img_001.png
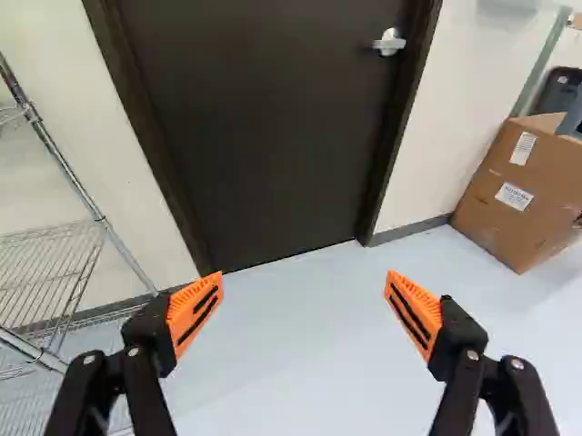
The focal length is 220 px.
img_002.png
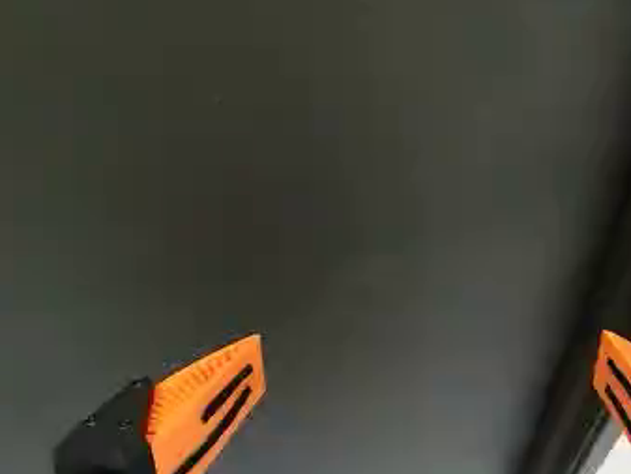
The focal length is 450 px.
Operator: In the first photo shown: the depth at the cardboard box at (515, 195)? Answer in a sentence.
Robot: The camera is separated from the cardboard box at (515, 195) by 45 inches.
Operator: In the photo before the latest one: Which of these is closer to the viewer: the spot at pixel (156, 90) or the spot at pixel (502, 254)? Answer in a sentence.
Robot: The spot at pixel (156, 90) and the spot at pixel (502, 254) differ in depth, and the closer of them is the spot at pixel (156, 90).
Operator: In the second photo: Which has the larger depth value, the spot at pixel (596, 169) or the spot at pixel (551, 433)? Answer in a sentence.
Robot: For the spot at pixel (596, 169) versus the spot at pixel (551, 433), the deeper object is the spot at pixel (551, 433).
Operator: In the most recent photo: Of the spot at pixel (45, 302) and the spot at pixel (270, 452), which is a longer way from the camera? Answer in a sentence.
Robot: Of the spot at pixel (45, 302) and the spot at pixel (270, 452), the camera is farther from the spot at pixel (270, 452).
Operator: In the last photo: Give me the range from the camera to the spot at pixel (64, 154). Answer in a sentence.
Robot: The image puts the spot at pixel (64, 154) at a depth of 12 inches.
